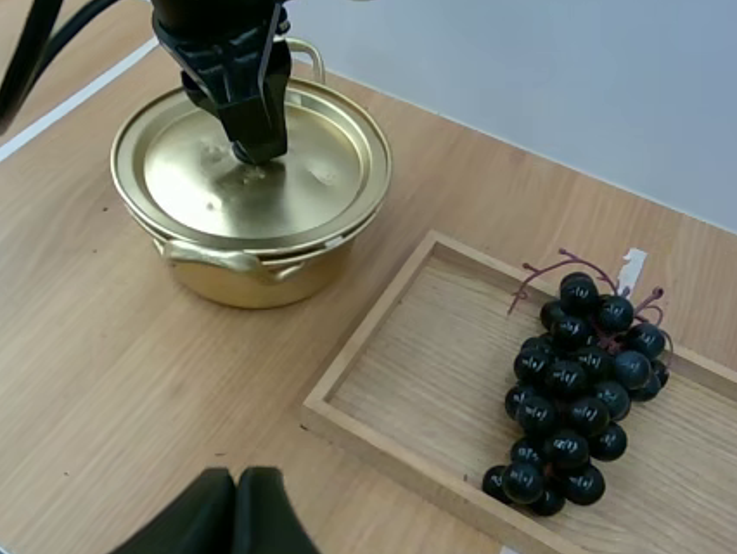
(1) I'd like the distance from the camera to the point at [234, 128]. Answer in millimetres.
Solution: 347
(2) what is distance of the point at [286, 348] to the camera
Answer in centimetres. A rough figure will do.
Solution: 41
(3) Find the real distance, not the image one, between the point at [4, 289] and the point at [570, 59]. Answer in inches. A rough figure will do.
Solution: 16
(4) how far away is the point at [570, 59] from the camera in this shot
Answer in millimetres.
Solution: 496
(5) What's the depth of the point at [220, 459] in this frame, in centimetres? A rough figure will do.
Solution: 36
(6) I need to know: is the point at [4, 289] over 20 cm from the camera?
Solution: yes
